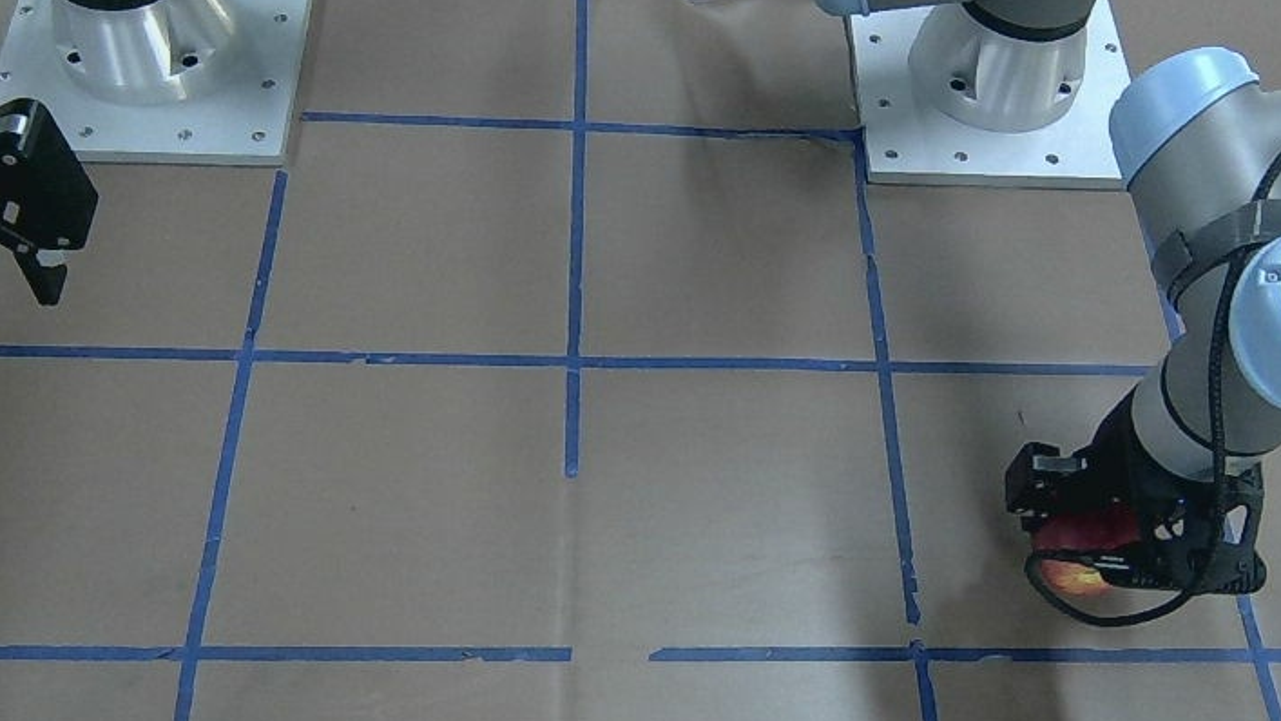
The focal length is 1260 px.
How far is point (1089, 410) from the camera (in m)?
0.968
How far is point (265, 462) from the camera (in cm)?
91.6
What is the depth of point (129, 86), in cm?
104.7
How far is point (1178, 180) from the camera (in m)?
0.623
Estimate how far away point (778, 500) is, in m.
0.916
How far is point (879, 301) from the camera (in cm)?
101.3
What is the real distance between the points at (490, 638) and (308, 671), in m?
0.121
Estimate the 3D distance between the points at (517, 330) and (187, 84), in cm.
36.9
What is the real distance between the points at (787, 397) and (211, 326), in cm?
44.5
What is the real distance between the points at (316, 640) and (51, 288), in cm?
36.0
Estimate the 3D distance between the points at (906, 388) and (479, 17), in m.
0.532
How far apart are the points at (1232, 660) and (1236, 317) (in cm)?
37.3
